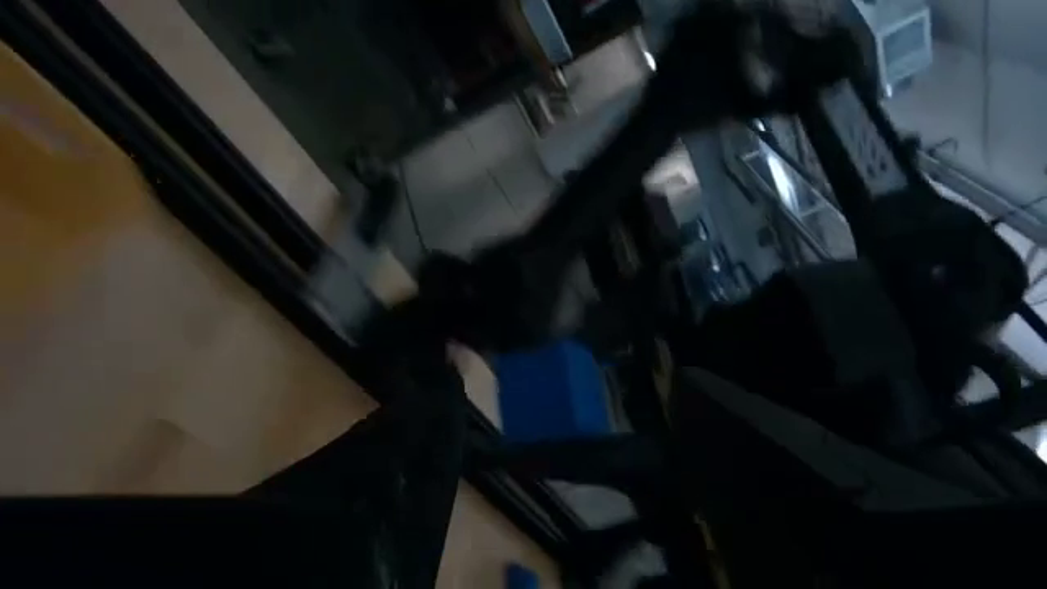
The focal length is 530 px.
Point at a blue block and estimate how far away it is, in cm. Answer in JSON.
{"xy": [550, 377], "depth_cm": 20.9}
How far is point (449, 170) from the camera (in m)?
3.260
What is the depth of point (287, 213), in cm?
39.6
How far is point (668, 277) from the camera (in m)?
0.254
